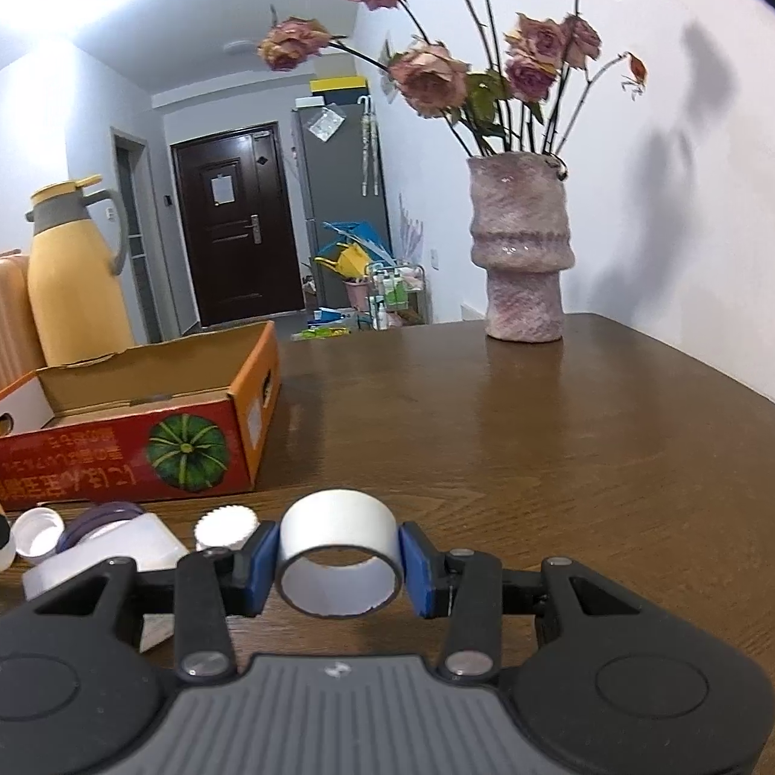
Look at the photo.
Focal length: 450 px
### Does the white tape roll at (336, 517) measure less than 50 mm from side to side?
yes

